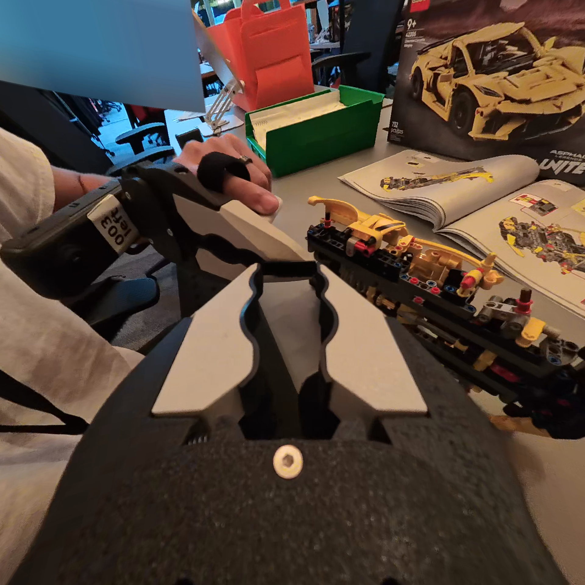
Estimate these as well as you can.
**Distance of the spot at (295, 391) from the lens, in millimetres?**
230

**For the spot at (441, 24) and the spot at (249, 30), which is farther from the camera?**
spot at (249, 30)

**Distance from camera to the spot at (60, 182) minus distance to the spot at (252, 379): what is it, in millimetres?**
230

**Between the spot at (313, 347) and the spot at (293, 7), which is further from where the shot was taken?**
spot at (293, 7)

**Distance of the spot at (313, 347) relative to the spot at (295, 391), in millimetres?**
59

